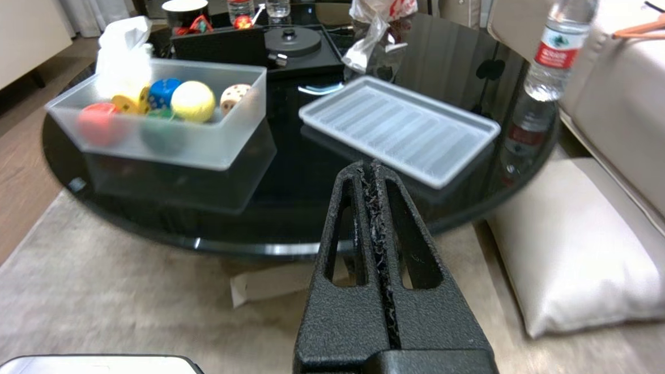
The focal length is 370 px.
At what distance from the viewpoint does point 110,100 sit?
0.58 metres

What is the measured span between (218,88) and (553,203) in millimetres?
752

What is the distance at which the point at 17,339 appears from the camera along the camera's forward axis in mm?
755

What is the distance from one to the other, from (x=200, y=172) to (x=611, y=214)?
2.794 feet

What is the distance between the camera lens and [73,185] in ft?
1.58

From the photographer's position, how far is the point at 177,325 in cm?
77.4

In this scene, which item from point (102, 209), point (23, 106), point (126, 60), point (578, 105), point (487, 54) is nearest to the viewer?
point (102, 209)

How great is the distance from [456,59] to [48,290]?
1031 mm

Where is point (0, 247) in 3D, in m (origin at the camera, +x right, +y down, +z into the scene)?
(-0.841, 0.155, 0.938)

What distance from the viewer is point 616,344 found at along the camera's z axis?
2.382 feet

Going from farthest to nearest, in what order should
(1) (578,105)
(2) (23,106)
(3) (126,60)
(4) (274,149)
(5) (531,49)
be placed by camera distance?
1. (2) (23,106)
2. (5) (531,49)
3. (1) (578,105)
4. (3) (126,60)
5. (4) (274,149)

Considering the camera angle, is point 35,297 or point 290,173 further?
point 35,297

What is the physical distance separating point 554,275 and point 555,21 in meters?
0.47

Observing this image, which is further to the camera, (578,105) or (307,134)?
(578,105)

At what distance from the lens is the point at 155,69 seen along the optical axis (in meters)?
0.60

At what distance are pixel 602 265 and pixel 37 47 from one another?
6.685ft

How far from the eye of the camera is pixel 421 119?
1.931 feet

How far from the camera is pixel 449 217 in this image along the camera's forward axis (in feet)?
1.45

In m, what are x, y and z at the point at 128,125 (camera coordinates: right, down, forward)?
(-0.259, -0.079, 0.474)

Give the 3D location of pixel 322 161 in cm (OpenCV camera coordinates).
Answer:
(-1.3, -3.7, 52.3)

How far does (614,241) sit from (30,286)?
128.1 cm

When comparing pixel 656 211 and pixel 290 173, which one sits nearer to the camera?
pixel 290 173

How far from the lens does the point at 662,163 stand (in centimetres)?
77.0
